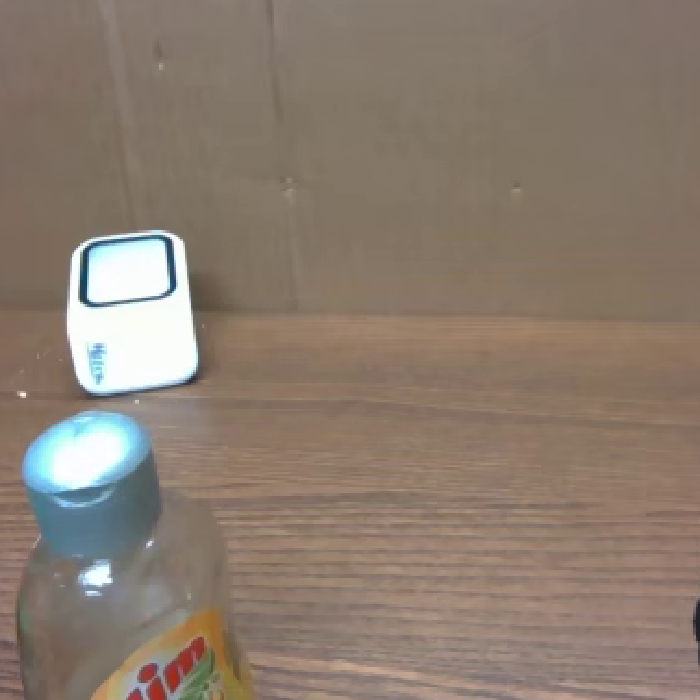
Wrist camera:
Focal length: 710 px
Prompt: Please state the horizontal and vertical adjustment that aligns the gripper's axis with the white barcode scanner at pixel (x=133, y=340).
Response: 16.7 centimeters left, 14.2 centimeters down.

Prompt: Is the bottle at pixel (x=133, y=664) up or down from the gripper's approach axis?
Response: Down.

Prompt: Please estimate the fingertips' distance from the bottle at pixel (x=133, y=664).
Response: 11.2 centimeters.

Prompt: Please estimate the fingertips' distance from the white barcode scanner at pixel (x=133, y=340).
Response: 44.8 centimeters.

